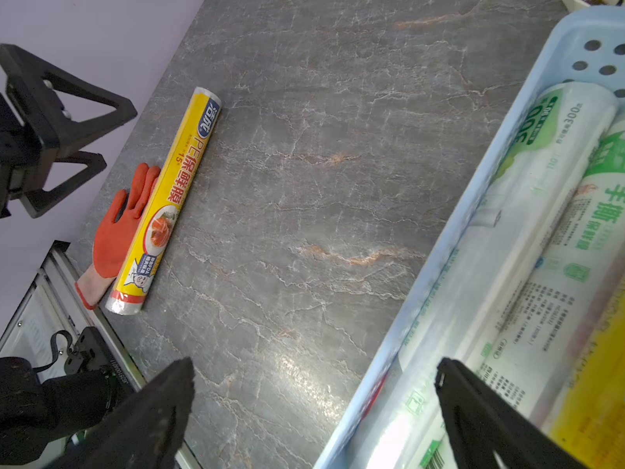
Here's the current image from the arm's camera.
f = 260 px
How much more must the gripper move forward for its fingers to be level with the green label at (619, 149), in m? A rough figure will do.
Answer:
About 0.11 m.
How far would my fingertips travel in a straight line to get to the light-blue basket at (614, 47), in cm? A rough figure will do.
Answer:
About 25 cm.
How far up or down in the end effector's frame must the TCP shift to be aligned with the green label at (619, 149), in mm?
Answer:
55 mm up.
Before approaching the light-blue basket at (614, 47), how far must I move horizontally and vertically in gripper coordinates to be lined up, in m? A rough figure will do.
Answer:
0.18 m right, then 0.11 m up.
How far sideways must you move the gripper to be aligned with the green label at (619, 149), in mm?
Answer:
199 mm right.
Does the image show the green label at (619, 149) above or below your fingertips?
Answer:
Above.
